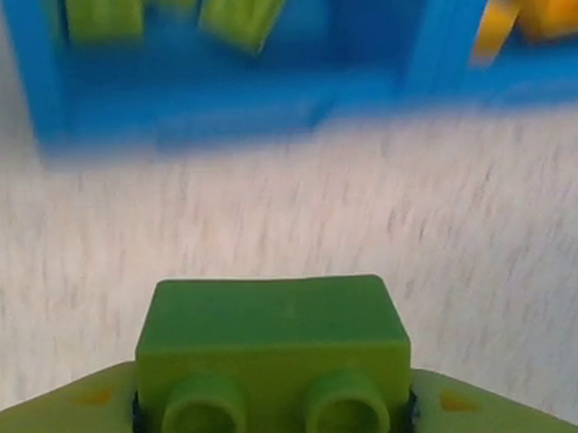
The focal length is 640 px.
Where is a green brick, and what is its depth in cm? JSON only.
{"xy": [275, 382], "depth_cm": 7.3}
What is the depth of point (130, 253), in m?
0.275
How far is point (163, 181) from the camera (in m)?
0.285
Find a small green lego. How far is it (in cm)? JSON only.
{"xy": [242, 7], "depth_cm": 29.7}
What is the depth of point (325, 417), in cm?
7.4
